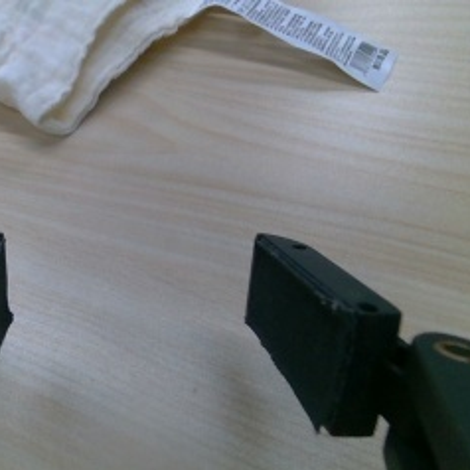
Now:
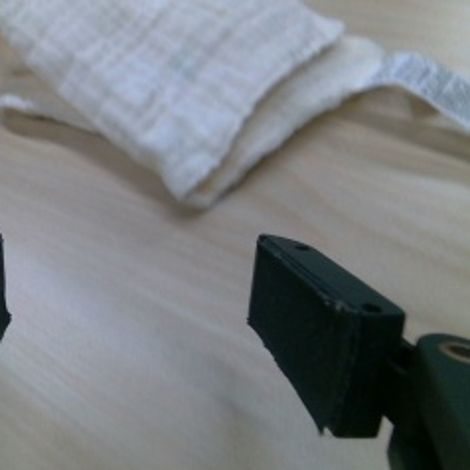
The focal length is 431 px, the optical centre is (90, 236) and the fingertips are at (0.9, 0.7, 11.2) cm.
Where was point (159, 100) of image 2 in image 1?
[9, 39]
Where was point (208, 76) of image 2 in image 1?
[53, 13]
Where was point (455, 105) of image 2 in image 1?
[268, 21]
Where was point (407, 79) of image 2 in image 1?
[226, 2]
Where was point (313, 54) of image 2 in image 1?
out of view
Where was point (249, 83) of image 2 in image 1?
[89, 14]
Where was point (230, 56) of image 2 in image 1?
out of view
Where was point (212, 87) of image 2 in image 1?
[58, 23]
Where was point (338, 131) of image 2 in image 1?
[180, 56]
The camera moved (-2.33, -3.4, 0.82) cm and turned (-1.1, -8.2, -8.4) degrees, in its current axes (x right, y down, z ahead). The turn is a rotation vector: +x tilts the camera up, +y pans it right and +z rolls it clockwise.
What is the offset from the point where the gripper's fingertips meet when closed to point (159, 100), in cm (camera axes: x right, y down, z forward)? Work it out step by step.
Same point in image 1: (9, 39)
Lens distortion: small
Without the rotation = (9, 39) rotated by (1.1, 8.2, 8.4) degrees = (101, 26)
Disparity in y = 26 - 100 = -74 px
Pixels from centre = 26 - 236 = -210 px
Depth = (focal length × move down - pixels from centre × move ahead) / disparity = (431 × (-3.4) - (-210) × 0.82) / (-74) = (-1465.4 - (-172.2)) / (-74) = -1293.2 / (-74) = 17.5 cm
Right of the camera = (x - centre x) × depth / focal length = (159 - 90) × 17.5 / 431 = 2.8 cm
Down from the camera = (y - centre y) × depth / focal length = (100 - 236) × 17.5 / 431 = -5.5 cm
Offset = (right, down, depth) - fingertips = (2.8, -5.5, 17.5) - (0.9, 0.7, 11.2) = (1.9, -6.2, 6.3) cm
Between the fingers? no
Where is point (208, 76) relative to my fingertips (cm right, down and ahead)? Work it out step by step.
Same point in image 1: (53, 13)
Lens distortion: small
Without the rotation = (53, 13) rotated by (1.1, 8.2, 8.4) degrees = (149, 3)
Disparity in y = 3 - 76 = -73 px
Pixels from centre = 3 - 236 = -233 px
Depth = (focal length × move down - pixels from centre × move ahead) / disparity = (431 × (-3.4) - (-233) × 0.82) / (-73) = (-1465.4 - (-191.06)) / (-73) = -1274.34 / (-73) = 17.5 cm
Right of the camera = (x - centre x) × depth / focal length = (208 - 90) × 17.5 / 431 = 4.8 cm
Down from the camera = (y - centre y) × depth / focal length = (76 - 236) × 17.5 / 431 = -6.5 cm
Offset = (right, down, depth) - fingertips = (4.8, -6.5, 17.5) - (0.9, 0.7, 11.2) = (3.9, -7.2, 6.3) cm
Between the fingers? no
